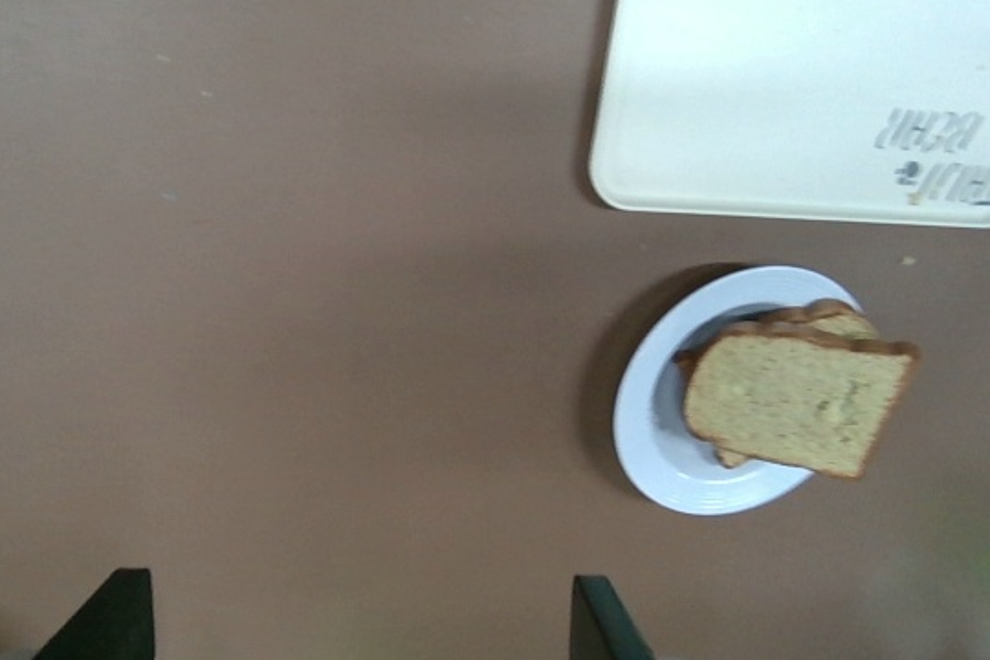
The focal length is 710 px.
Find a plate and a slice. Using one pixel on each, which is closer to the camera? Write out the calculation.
Plate: at (673, 466), depth ≈ 59.2 cm
Slice: at (783, 393), depth ≈ 52.5 cm
Compare the depths: 52.5 < 59.2
Answer: slice
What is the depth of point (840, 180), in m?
0.54
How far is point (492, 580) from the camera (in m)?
0.63
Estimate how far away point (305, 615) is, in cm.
61.4
